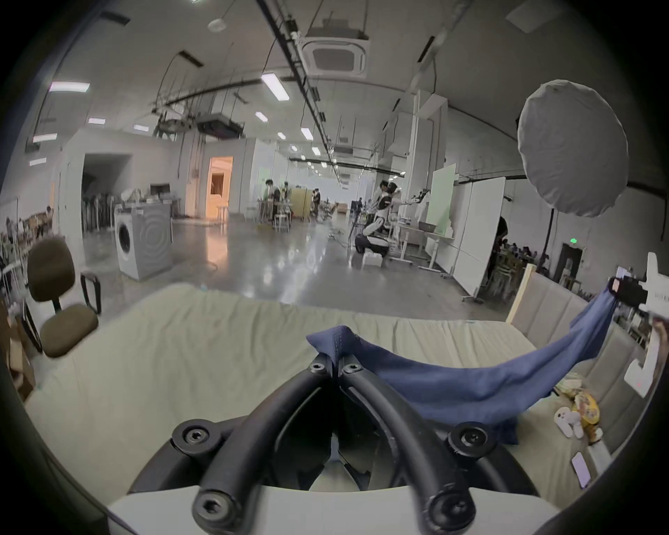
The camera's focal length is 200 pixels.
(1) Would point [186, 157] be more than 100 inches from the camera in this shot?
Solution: Yes.
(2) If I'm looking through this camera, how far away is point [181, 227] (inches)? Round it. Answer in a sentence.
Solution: The camera is separated from point [181, 227] by 171 inches.
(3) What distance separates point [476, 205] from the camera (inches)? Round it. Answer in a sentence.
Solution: The estimated depth of point [476, 205] from the camera is 99 inches.
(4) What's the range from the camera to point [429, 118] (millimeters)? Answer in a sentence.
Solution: The range from the camera to point [429, 118] is 4322 millimeters.
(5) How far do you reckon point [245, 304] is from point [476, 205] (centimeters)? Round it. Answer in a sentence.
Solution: The straight-line distance between point [245, 304] and point [476, 205] is 333 centimeters.
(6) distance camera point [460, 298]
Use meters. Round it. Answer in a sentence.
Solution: Point [460, 298] lies at roughly 2.46 meters from the camera.
